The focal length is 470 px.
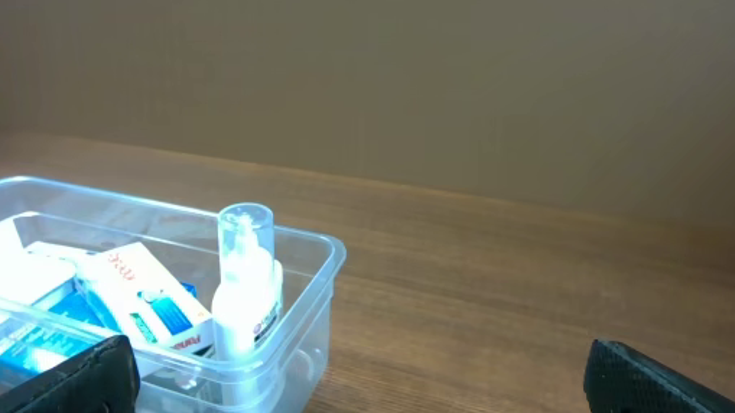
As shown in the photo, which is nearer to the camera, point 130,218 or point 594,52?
point 130,218

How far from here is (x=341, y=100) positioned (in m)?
0.625

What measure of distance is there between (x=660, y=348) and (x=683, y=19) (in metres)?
0.335

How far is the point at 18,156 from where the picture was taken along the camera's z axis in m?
0.719

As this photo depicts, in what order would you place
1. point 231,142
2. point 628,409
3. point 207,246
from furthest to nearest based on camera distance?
1. point 231,142
2. point 207,246
3. point 628,409

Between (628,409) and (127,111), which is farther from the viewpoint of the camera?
(127,111)

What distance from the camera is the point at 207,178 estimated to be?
2.156ft

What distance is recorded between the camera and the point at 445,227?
1.776 ft

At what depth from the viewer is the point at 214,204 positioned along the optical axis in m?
0.584

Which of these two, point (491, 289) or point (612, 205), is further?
point (612, 205)

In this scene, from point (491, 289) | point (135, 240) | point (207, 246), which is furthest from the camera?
point (491, 289)

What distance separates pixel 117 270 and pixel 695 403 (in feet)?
1.146

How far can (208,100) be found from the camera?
0.690 meters

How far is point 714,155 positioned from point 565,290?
258 millimetres

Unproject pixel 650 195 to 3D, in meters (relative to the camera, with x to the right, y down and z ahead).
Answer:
(0.341, -0.013, 0.557)

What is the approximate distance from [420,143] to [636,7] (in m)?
0.283

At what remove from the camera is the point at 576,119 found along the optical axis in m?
0.544

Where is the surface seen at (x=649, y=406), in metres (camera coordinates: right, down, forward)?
(0.046, 0.033, 0.077)

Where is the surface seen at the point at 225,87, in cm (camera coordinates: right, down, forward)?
(-20.4, -17.2, 67.1)

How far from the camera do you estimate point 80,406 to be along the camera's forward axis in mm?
77

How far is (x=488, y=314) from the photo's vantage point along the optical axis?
1.339ft

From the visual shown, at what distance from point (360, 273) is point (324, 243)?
0.158 meters
